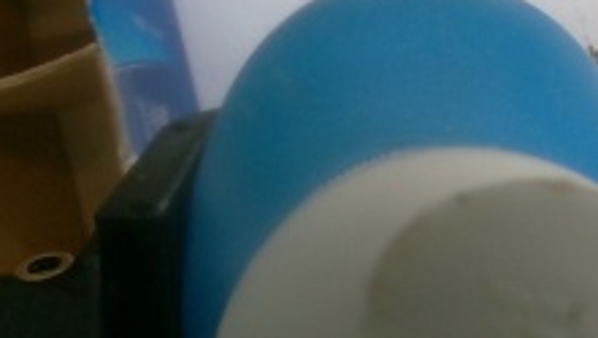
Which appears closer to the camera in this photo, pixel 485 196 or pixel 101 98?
pixel 485 196

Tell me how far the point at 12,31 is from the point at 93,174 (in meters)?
0.10

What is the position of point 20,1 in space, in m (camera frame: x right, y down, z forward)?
(-0.181, -0.109, 0.383)

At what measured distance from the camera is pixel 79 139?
1.305 feet

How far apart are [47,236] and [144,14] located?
146 millimetres

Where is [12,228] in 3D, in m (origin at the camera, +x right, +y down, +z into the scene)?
(-0.150, 0.031, 0.317)

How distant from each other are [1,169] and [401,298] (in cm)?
31.1

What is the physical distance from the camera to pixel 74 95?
0.32 meters

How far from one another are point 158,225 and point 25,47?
350 mm

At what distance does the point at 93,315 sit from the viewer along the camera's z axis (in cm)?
6.9

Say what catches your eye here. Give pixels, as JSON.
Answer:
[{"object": "bottle", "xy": [418, 144]}]

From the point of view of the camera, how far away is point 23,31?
38.1 cm

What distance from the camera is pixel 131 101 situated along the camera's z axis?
249 mm

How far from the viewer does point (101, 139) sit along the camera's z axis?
0.40 m

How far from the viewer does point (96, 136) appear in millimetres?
398

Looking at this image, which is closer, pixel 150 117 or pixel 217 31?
pixel 150 117

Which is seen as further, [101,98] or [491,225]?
[101,98]

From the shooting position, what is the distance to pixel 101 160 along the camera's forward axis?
399mm
